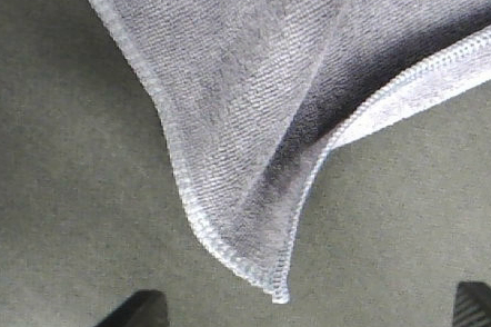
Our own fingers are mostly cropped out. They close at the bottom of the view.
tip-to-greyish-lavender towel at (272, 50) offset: Left by 0.4 inches; up by 1.9 inches; forward by 3.2 inches.
